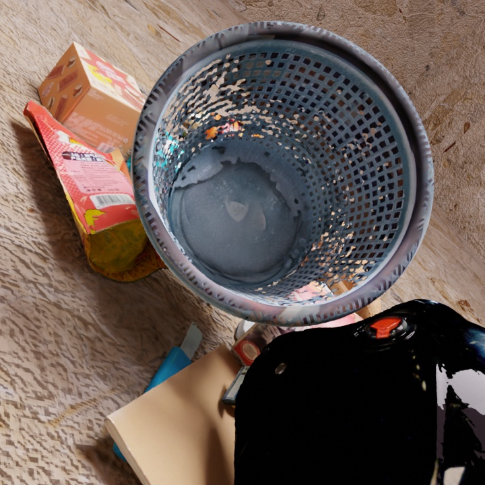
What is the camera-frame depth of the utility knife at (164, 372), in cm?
52.1
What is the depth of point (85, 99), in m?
0.695
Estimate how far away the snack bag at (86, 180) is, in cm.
62.4
